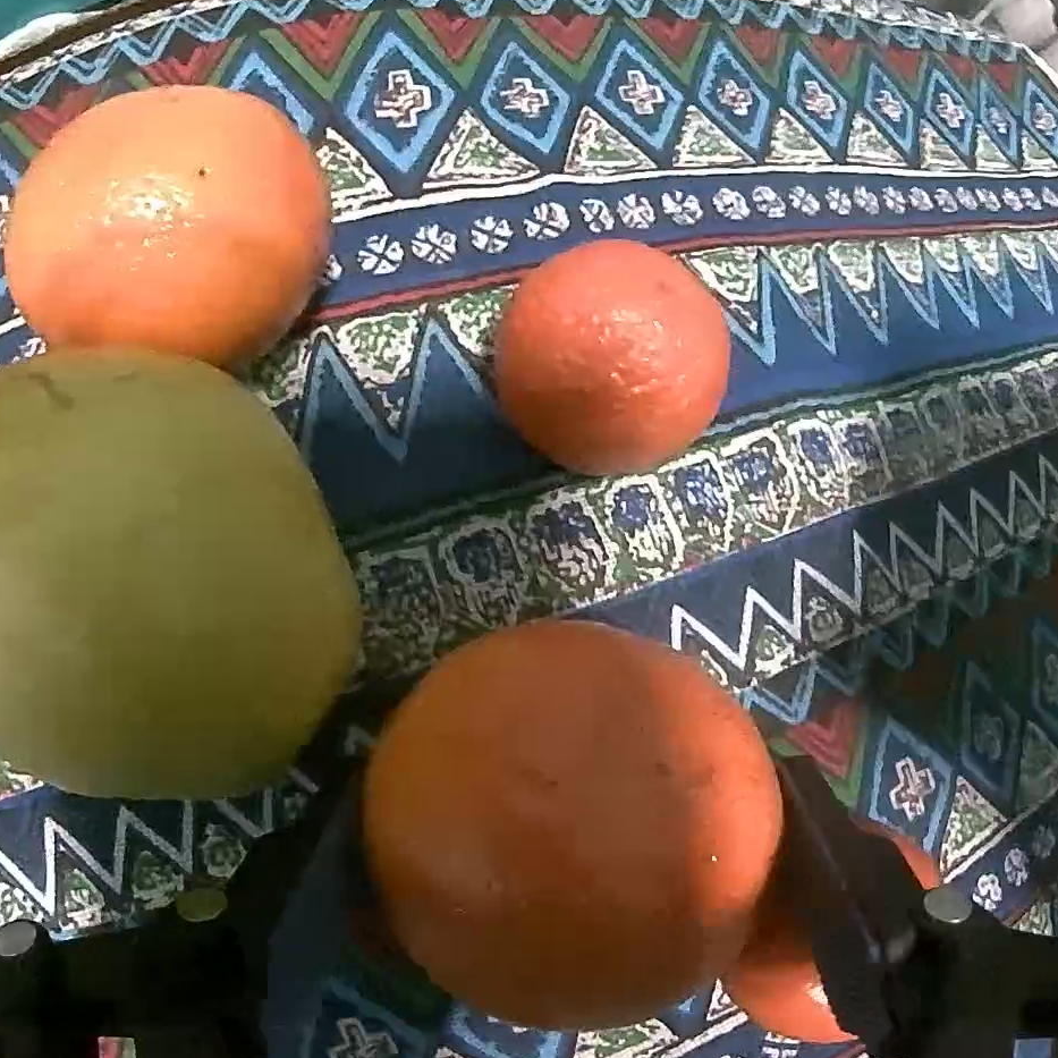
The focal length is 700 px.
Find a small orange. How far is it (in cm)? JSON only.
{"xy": [611, 354], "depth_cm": 11.7}
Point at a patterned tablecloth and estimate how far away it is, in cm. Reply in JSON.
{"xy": [861, 195], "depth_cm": 18.8}
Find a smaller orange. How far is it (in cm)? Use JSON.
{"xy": [787, 983], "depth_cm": 10.1}
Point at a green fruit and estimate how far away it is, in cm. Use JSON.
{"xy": [124, 575], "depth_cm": 7.1}
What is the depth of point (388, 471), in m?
0.141
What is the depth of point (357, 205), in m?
0.142
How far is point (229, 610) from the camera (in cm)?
8.0
